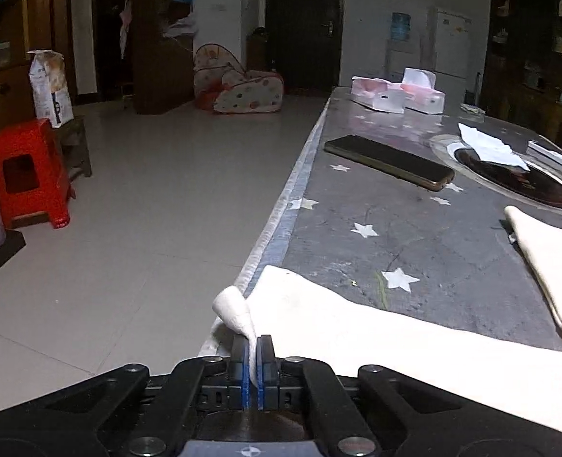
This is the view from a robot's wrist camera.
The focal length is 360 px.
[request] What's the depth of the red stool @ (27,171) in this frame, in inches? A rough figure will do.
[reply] 55 inches
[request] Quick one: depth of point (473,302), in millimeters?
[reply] 221 millimeters
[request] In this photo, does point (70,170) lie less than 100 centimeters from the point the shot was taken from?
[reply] nope
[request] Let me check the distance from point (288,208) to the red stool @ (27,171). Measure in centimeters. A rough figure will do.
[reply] 163 centimeters
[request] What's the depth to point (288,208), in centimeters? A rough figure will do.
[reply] 32 centimeters
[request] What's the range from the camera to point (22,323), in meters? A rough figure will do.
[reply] 1.00 meters
